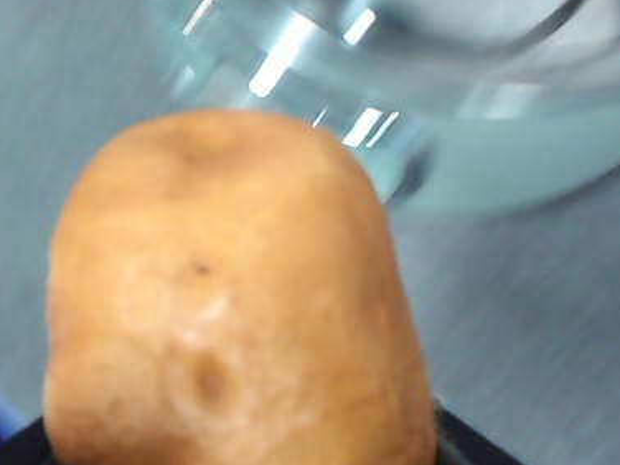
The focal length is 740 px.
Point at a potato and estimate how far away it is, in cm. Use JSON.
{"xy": [239, 422], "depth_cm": 8.4}
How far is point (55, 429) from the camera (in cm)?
9.8
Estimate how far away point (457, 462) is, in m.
0.106
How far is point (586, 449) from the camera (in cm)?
32.2
